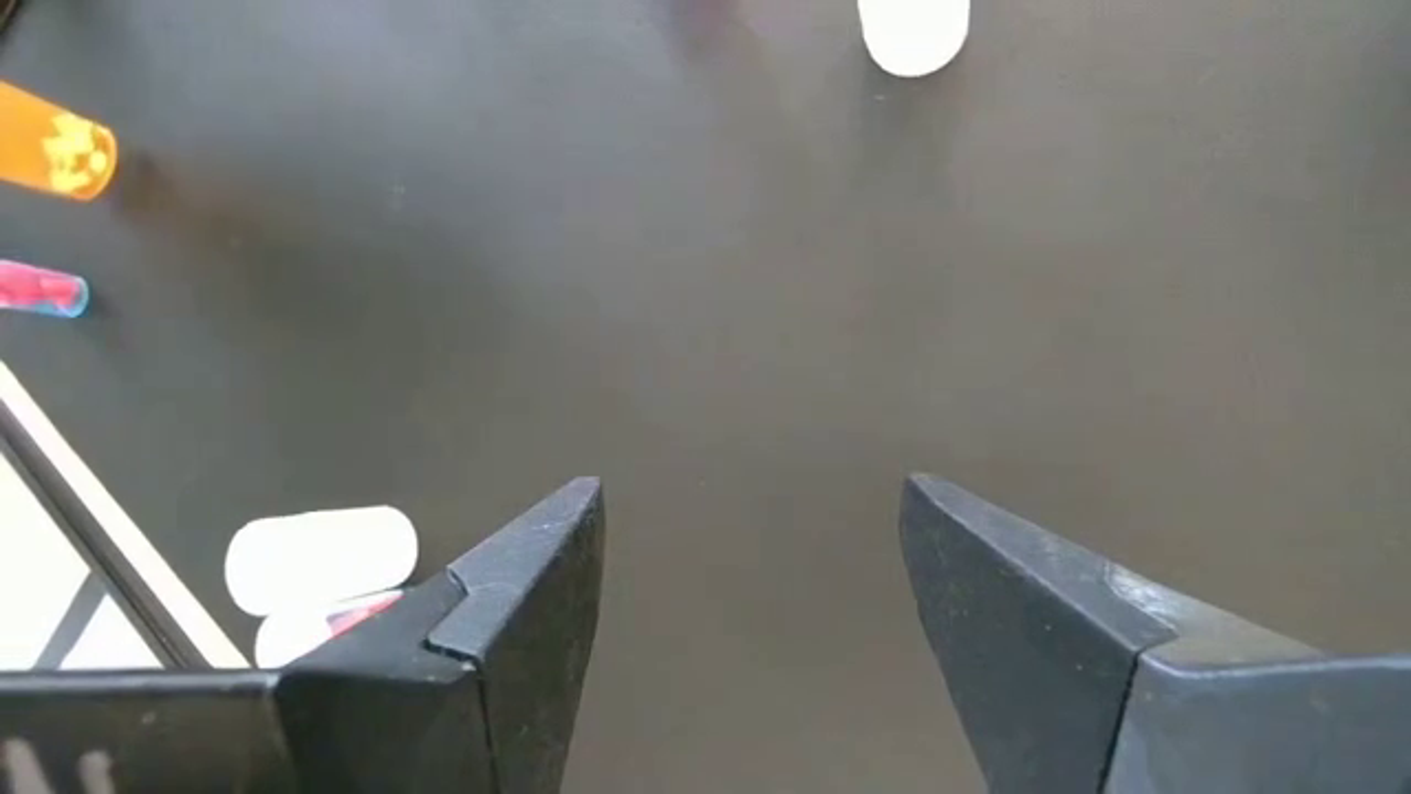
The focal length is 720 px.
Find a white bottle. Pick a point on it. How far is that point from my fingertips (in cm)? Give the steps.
Where the fingertips would meet: pixel (773, 521), depth ≈ 10.9 cm
White bottle: pixel (905, 56), depth ≈ 23.5 cm
Forward = object depth − fingertip depth = 23.5 − 10.9 = 12.6 cm
Right of the fingertips ≈ 5.6 cm
Down from the fingertips ≈ -13.1 cm
Distance = √(forward² + right² + down²) = √(12.6² + 5.6² + (-13.1)²) = 19.0 cm
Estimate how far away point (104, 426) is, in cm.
36.3
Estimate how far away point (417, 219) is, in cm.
30.9
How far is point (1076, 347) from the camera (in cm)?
22.2
